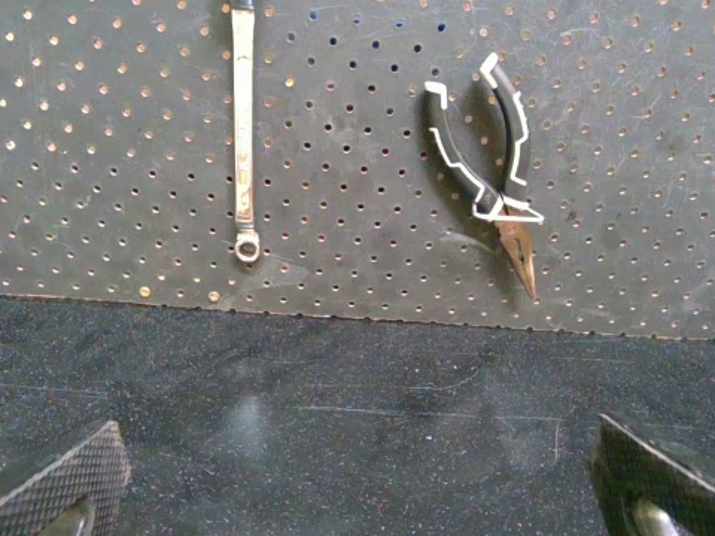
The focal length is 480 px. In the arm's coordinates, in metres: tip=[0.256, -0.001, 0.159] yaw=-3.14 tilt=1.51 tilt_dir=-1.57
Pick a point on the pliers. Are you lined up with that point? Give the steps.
Pliers: at (499, 209)
Where the gripper would land if it went straight down: below the picture
Offset right in the picture ≈ 0.102 m
Offset up in the picture ≈ 0.247 m
Picture right, in the arm's axes = (cos(yaw), sin(yaw)) = (cos(-3.14), sin(-3.14)) = (-1.000, -0.002)
Picture up, in the arm's axes = (-sin(yaw), cos(yaw)) = (0.002, -1.000)
Move = offset right × picture right + offset up × picture up = 0.102 × (-1.000, -0.002) + 0.247 × (0.002, -1.000) = (-0.102, -0.247) m
New position = tip + move = (0.256, -0.001) + (-0.102, -0.247) = (0.154, -0.248) m
Length of the move = √((-0.102)² + (-0.247)²) = 0.267 m
Lined up (within 0.02 m)? 0.267 ≥ 0.02, so no
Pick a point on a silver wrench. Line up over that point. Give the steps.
Silver wrench: at (245, 61)
Where the gripper would land if it went straight down: below the picture
Offset right in the picture ≈ -0.075 m
Offset up in the picture ≈ 0.253 m
Picture right, in the arm's axes = (cos(yaw), sin(yaw)) = (cos(-3.14), sin(-3.14)) = (-1.000, -0.002)
Picture up, in the arm's axes = (-sin(yaw), cos(yaw)) = (0.002, -1.000)
Move = offset right × picture right + offset up × picture up = -0.075 × (-1.000, -0.002) + 0.253 × (0.002, -1.000) = (0.076, -0.253) m
New position = tip + move = (0.256, -0.001) + (0.076, -0.253) = (0.332, -0.254) m
Length of the move = √(0.076² + (-0.253)²) = 0.264 m
Lined up before the move (within 0.02 m)? 0.264 ≥ 0.02, so no
